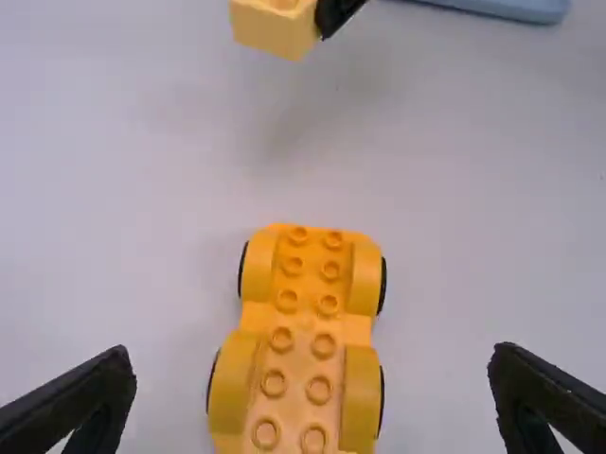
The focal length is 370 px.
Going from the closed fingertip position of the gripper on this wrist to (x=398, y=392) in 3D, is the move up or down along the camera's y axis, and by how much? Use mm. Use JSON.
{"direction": "down", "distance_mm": 33}

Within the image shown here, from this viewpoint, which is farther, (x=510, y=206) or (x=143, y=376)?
(x=510, y=206)

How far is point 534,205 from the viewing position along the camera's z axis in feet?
0.72

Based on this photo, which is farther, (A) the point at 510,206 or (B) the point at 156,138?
(B) the point at 156,138

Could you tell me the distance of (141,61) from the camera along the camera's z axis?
0.964ft

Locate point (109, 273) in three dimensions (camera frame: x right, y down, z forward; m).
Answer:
(-0.099, 0.021, 0.180)

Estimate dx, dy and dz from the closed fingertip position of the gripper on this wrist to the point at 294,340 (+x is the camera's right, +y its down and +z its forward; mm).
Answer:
(-7, 5, 40)

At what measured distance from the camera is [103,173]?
0.22 metres

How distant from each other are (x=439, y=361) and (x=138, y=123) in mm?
233

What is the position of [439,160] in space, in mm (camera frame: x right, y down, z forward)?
(83, -46, 239)

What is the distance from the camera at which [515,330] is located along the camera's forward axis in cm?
17.2

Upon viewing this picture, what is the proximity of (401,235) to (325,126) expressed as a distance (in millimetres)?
99

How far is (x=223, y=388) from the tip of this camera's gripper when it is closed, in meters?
0.04

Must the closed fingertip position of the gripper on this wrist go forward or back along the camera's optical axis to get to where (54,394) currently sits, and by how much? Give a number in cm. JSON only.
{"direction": "back", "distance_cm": 2.7}

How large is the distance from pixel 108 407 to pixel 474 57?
14.18 inches

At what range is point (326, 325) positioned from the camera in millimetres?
143

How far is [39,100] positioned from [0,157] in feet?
0.19

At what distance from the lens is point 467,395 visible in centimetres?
15.4

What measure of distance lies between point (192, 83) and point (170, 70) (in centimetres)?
2.7

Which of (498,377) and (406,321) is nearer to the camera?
(498,377)

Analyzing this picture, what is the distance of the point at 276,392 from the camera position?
0.12 metres

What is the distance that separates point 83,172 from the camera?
219 millimetres

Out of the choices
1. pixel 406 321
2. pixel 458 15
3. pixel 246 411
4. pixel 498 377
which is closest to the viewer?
pixel 498 377

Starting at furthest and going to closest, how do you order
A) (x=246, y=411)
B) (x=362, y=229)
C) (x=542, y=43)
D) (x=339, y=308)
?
(x=542, y=43) > (x=362, y=229) > (x=339, y=308) > (x=246, y=411)

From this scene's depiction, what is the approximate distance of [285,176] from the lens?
0.737 ft

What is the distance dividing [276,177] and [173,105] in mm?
103

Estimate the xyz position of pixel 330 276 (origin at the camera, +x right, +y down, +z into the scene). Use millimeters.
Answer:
(8, 19, 152)
